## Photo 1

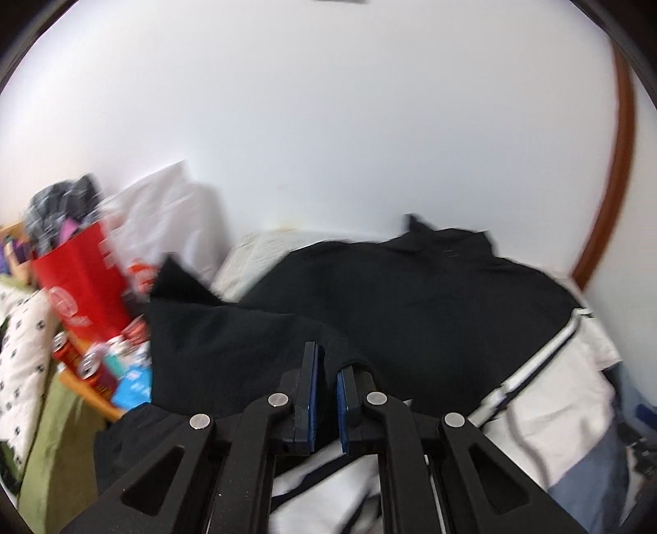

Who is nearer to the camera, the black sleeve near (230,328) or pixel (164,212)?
the black sleeve near (230,328)
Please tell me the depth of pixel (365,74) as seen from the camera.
30.1 cm
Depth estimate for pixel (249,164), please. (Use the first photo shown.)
41.4 cm
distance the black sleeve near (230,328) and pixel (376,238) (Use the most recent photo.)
37.4 cm
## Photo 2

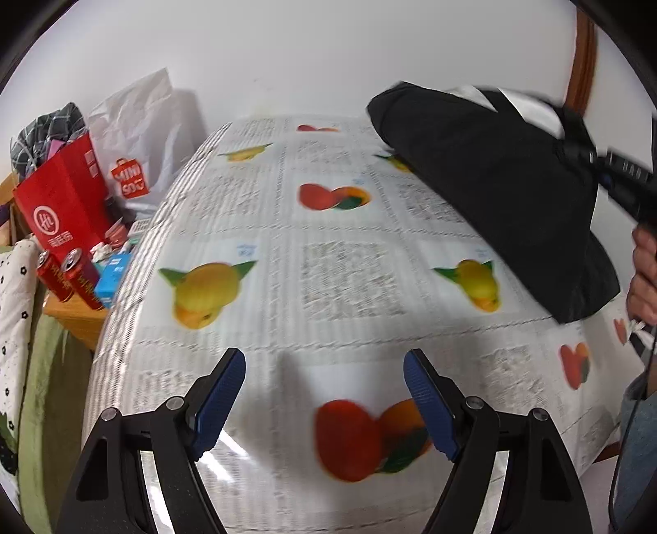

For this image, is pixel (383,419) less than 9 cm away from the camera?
no
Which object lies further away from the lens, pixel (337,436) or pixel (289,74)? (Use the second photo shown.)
pixel (289,74)
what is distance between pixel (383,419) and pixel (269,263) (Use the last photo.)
14.1 cm
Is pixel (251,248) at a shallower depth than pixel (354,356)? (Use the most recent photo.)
no
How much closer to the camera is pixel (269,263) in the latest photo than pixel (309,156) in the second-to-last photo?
20.5 cm
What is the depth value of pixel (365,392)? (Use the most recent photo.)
14.1 cm
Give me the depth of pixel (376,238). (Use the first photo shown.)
49.5 cm
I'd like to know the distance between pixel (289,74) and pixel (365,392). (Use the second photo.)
54.4 cm
